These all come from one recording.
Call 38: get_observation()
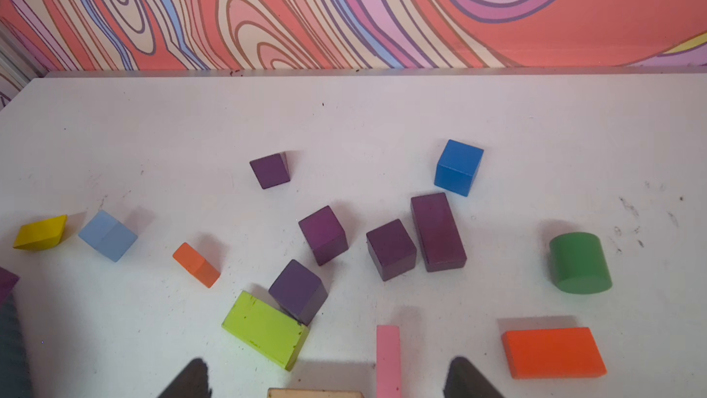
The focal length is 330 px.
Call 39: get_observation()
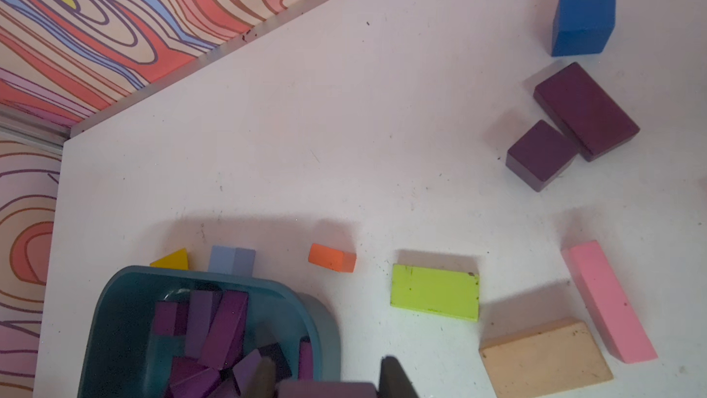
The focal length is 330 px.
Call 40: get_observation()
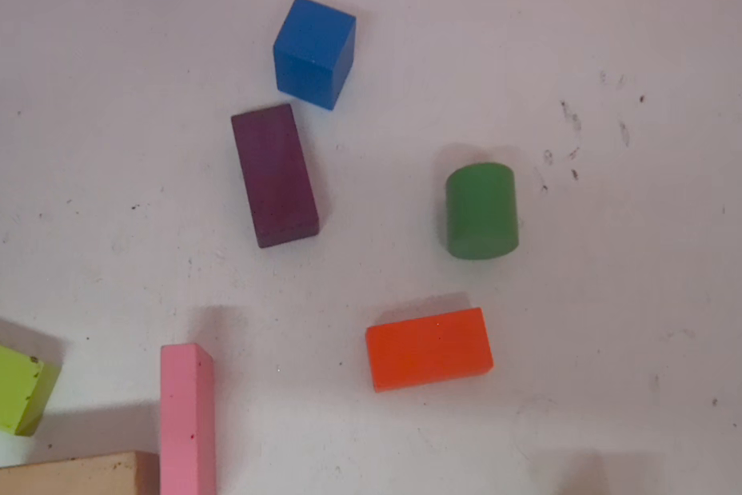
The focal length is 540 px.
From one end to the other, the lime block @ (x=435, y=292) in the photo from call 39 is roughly 6.0 centimetres.
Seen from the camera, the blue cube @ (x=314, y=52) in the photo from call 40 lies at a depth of 24.6 centimetres.
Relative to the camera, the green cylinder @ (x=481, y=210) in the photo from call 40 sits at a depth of 23.0 centimetres.
